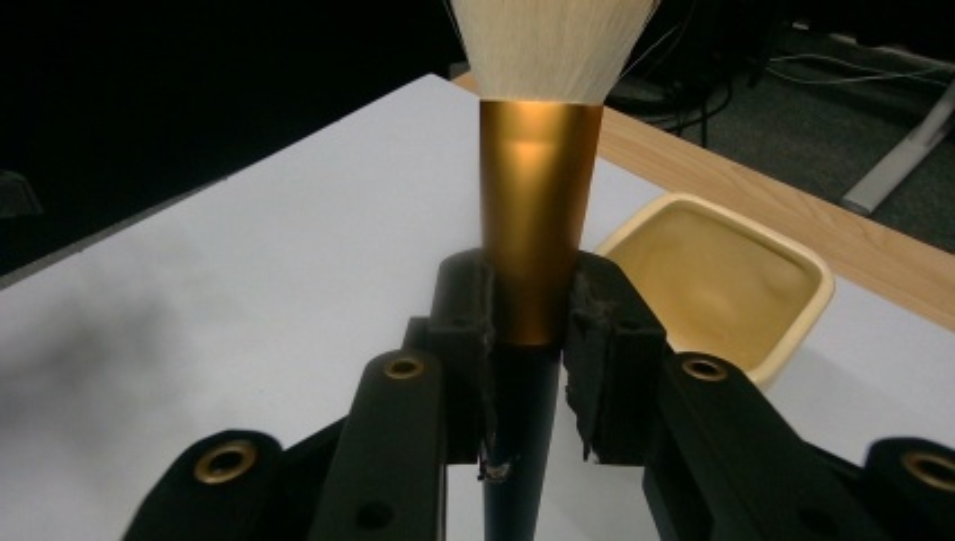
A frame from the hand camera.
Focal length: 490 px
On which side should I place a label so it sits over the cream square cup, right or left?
Right.

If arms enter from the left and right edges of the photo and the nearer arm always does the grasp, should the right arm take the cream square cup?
Yes.

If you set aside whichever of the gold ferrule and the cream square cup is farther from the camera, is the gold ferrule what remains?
Yes.

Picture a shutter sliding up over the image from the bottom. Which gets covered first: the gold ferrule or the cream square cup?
The cream square cup.

